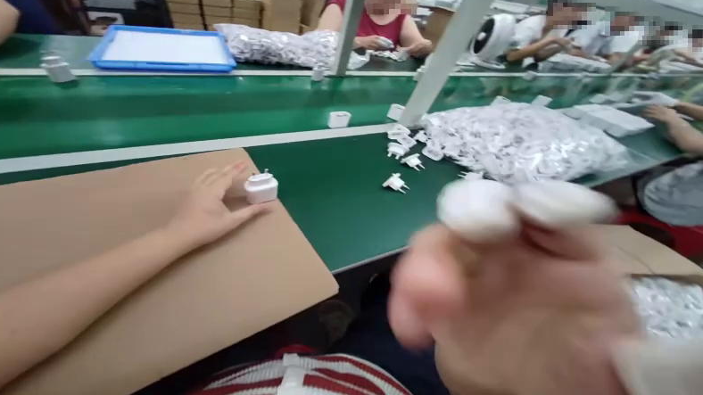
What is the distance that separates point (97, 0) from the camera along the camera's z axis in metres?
1.69

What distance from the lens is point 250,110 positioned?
682 mm

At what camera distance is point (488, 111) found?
671 mm

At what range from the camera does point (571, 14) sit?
1.24 meters

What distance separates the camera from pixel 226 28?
0.90 metres

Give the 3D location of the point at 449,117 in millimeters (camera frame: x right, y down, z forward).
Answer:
(236, -257, 649)

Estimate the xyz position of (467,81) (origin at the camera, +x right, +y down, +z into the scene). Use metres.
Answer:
(0.640, -0.848, 1.459)

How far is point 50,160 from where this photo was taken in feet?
1.35

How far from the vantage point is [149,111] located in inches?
22.96

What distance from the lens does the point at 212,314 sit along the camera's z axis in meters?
0.32

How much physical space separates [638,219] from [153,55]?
209.6 cm

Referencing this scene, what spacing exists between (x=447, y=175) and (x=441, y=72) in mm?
291

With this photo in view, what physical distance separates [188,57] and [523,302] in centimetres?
103.9

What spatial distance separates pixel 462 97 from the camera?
1.61m

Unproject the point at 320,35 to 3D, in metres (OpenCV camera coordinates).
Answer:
(-0.111, -0.776, 0.909)
